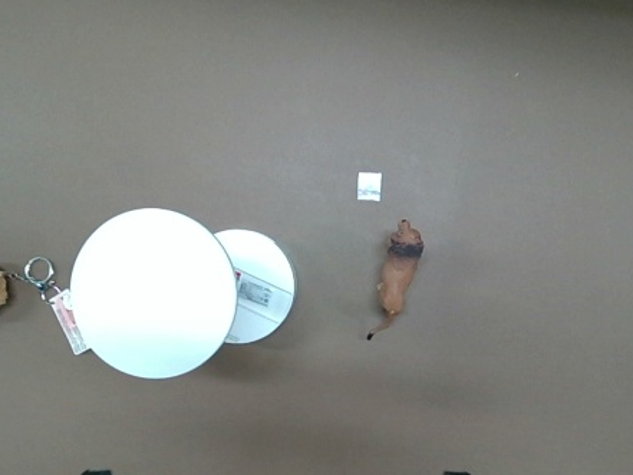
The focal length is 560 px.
the spot at pixel [607, 135] camera range (inches):
23.2
pixel of the lion statue:
[396, 270]
the small white tag near [371, 184] camera range (inches):
23.5
the spot at pixel [283, 388] depth value (inches):
23.4
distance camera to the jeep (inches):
no jeep visible
